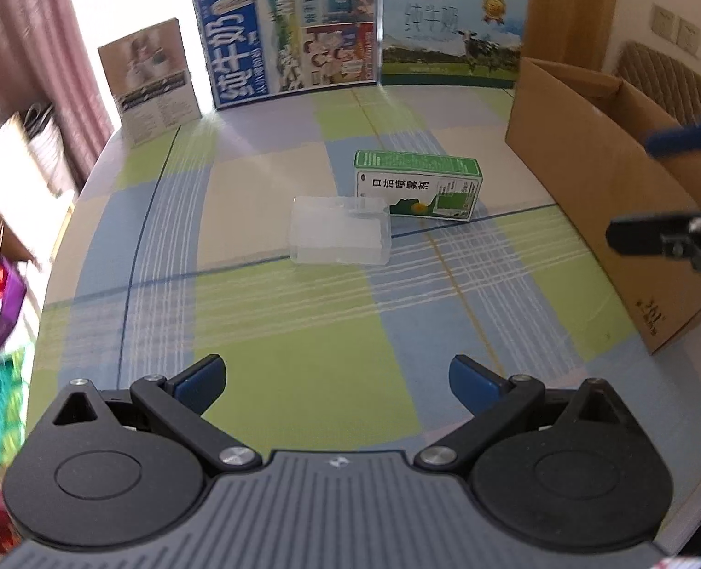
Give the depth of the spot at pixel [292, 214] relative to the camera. From the look of it, the spot at pixel [292, 214] is 12.3 inches from the camera.
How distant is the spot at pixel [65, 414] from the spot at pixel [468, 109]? From the spot at pixel [468, 109] to the spot at pixel [65, 414] it is 22.2 inches.
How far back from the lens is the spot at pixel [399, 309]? From the lens, the spot at pixel [399, 309] is about 10.3 inches away.
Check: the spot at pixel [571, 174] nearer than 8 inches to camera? no
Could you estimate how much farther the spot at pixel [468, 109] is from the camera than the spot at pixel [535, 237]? The spot at pixel [468, 109] is farther from the camera than the spot at pixel [535, 237] by 6.2 inches.
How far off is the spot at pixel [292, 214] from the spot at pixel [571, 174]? Straight-line distance, the spot at pixel [571, 174] to the spot at pixel [292, 214]: 11.5 inches.
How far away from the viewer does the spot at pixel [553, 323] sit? The depth of the spot at pixel [553, 323] is 9.7 inches.
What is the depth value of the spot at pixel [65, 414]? The camera sees the spot at pixel [65, 414] at a depth of 2.4 inches.
